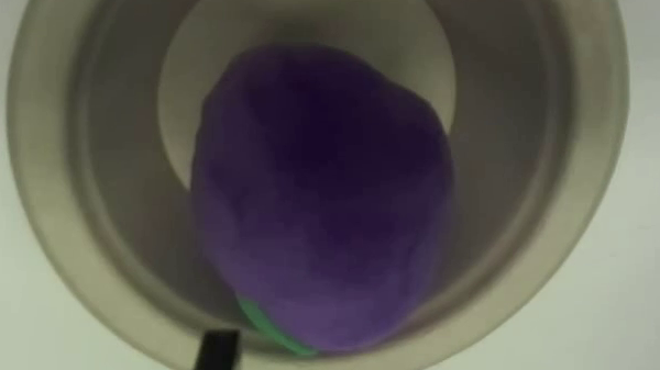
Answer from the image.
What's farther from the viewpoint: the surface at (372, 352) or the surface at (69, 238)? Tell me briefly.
Probably the surface at (372, 352).
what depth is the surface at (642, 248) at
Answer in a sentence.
I'd estimate 28.5 cm.
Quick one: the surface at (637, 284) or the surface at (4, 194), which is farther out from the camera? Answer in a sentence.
The surface at (637, 284), it's more distant.
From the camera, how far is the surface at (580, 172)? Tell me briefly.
Roughly 22.4 cm.
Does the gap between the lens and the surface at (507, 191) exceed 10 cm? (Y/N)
Y
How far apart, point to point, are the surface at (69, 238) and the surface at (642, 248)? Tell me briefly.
Around 19.3 cm, point to point.
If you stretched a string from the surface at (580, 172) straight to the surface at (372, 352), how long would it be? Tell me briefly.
Straight line: 8.0 cm.
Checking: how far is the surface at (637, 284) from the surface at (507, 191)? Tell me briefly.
About 8.9 cm, straight-line.
